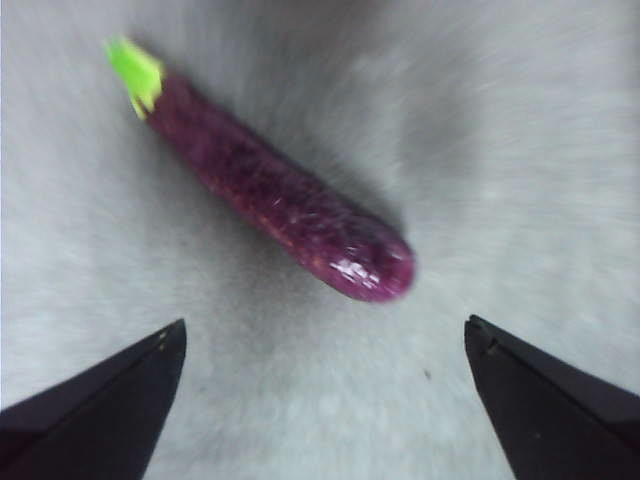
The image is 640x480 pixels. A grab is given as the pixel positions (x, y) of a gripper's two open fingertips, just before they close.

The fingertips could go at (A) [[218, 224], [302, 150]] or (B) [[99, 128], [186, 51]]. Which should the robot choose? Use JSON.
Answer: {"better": "A", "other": "off_balance"}

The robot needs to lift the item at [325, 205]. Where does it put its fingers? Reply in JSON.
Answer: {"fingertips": [[224, 232], [289, 140]]}

